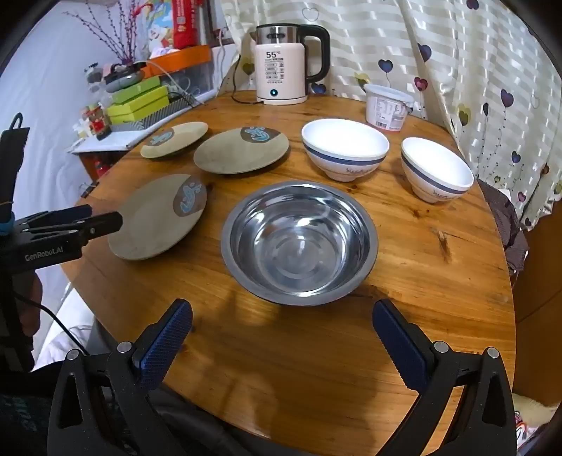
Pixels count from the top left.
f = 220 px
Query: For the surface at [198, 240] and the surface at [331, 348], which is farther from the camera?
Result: The surface at [198, 240] sits farther back.
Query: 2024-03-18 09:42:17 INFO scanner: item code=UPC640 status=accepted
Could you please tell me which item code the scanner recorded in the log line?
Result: UPC640
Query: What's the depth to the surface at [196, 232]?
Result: Estimated at 0.228 meters.
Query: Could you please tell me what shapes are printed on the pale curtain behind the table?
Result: Small hearts
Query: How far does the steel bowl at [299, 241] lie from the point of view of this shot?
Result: It's about 0.210 meters away.
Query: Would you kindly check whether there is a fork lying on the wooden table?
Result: No, there is no fork on the table.
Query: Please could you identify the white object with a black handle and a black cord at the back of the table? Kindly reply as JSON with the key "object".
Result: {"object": "electric kettle"}
